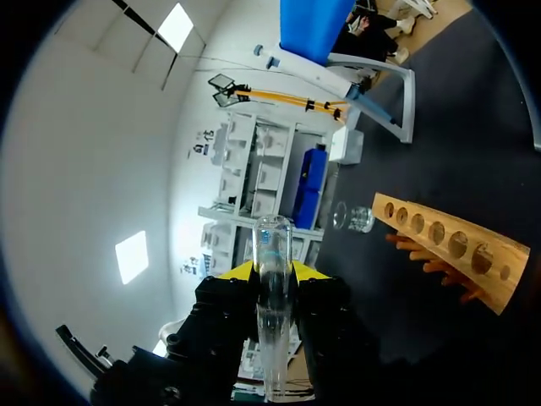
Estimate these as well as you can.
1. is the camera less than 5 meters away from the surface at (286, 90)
yes
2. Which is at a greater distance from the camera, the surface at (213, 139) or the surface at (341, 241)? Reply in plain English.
The surface at (213, 139).
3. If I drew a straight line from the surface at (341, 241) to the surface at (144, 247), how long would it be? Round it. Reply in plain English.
About 2.6 meters apart.
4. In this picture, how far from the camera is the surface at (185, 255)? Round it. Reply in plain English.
The camera is 2.6 meters from the surface at (185, 255).
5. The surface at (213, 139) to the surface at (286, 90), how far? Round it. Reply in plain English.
About 1.2 meters apart.
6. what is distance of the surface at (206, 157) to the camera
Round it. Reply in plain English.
It's roughly 2.4 meters from the lens.
